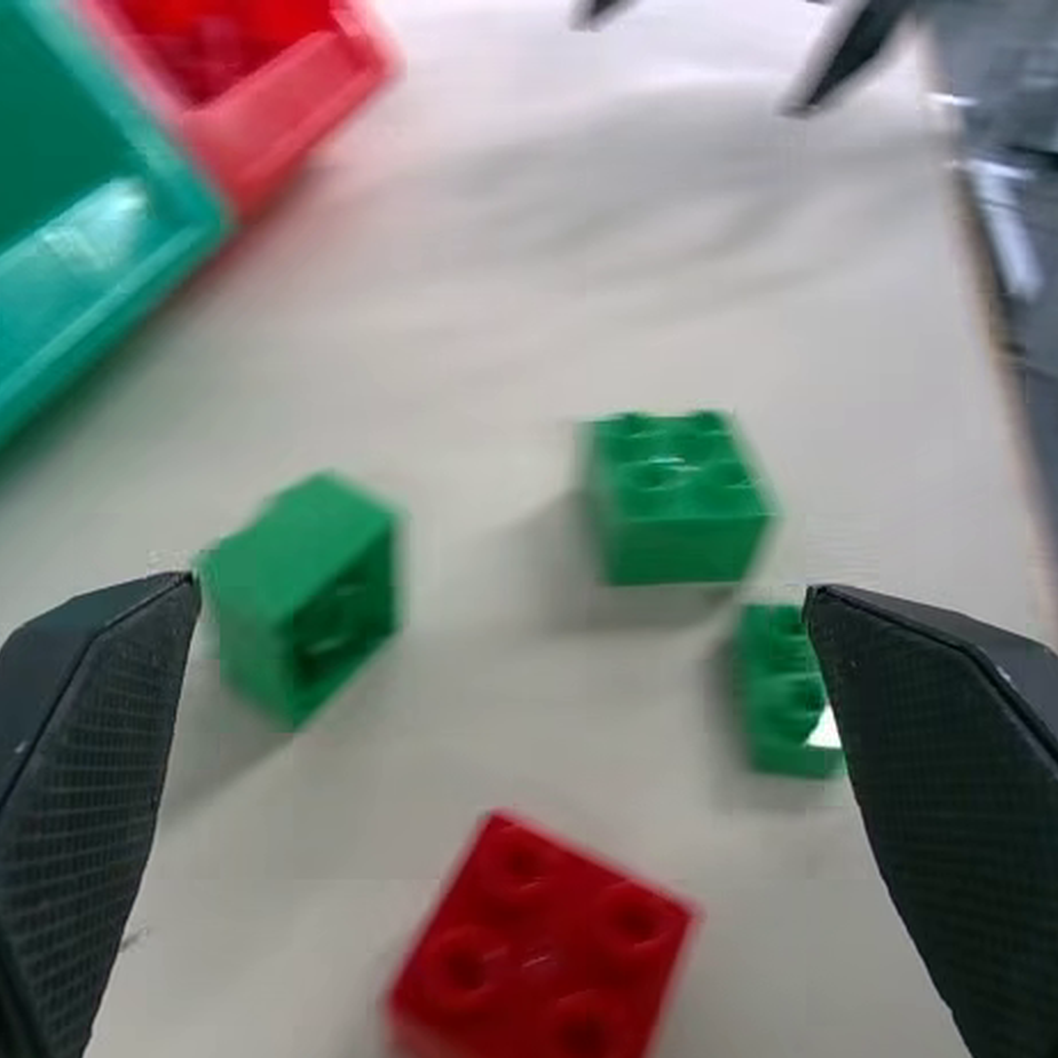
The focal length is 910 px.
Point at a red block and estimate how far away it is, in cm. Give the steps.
Pixel: (546, 953)
Opposite edges: (427, 922), (654, 1036)
Span in pixels = √((654 − 427)² + (1036 − 922)²) = 254 px
True span ≈ 3.1 cm
Distance = focal length × true span / span in pixels = 910 × 3.1 / 254 = 11.1 cm
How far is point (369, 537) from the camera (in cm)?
15.8
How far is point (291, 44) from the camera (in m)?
0.307
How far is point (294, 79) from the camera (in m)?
0.274
